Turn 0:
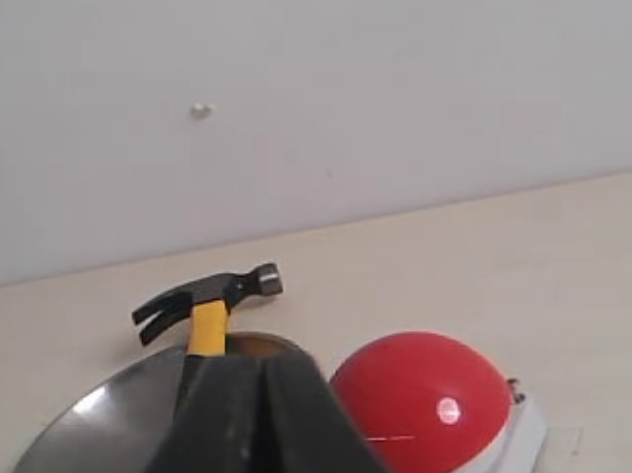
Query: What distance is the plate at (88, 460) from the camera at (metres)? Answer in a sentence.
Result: The plate at (88, 460) sits about 0.590 meters away.
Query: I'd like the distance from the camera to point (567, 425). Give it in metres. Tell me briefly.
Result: Approximately 0.470 meters.
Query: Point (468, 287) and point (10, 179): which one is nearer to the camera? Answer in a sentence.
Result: It's point (468, 287).
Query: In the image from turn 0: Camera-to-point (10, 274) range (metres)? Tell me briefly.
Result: 0.935 meters, roughly.
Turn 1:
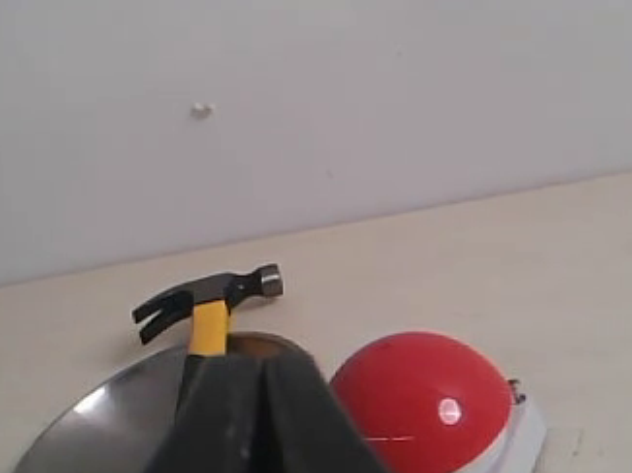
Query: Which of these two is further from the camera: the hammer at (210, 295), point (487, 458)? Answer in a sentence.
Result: The hammer at (210, 295), it's more distant.
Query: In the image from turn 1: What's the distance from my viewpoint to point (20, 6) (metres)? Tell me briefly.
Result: 0.755 meters.
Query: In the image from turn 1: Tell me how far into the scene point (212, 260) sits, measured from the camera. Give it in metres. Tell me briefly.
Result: About 0.805 meters.
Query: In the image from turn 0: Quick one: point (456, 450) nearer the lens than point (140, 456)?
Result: yes
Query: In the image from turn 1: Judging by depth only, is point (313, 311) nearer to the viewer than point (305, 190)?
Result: yes
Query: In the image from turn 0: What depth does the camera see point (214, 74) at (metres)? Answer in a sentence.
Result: Its depth is about 0.732 meters.
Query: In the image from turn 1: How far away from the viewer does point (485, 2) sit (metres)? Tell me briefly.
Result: 0.635 meters.
